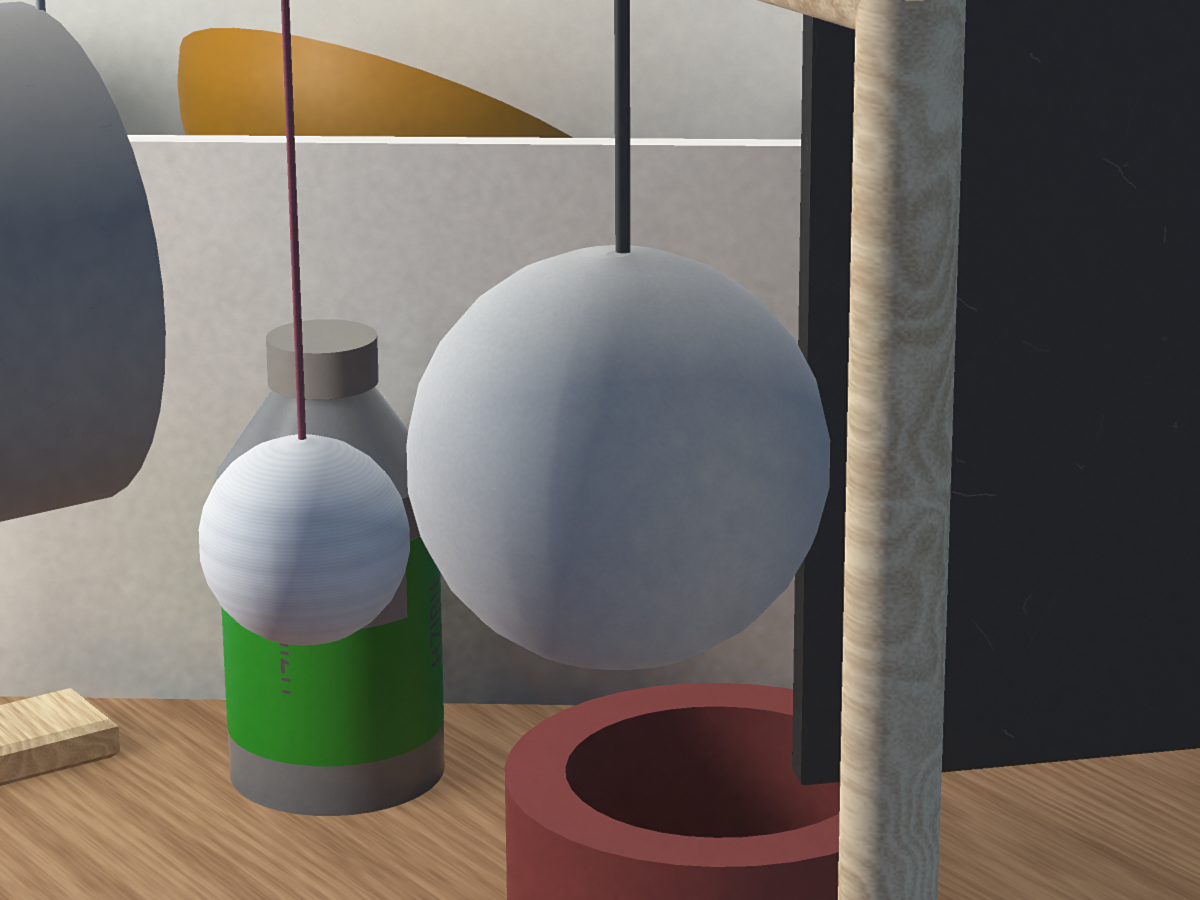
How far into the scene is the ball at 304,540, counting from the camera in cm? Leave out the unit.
60.7
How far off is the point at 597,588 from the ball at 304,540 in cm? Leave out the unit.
12.4
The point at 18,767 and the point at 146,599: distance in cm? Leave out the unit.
7.1
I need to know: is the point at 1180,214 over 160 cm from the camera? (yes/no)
No
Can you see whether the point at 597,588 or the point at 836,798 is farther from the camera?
point at 836,798
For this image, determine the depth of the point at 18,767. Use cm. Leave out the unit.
92.7
